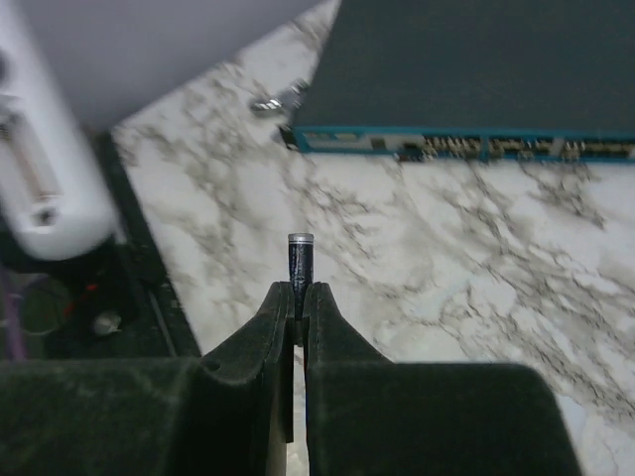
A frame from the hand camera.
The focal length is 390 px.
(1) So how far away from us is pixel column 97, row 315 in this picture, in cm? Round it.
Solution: ~43 cm.
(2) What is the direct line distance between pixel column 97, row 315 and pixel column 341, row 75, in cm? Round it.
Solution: ~40 cm.
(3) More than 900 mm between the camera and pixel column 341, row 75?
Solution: No.
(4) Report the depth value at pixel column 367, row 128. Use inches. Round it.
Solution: ~17 in.
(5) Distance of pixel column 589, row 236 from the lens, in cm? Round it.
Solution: ~35 cm.
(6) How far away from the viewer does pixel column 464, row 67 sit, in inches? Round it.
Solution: ~17 in.
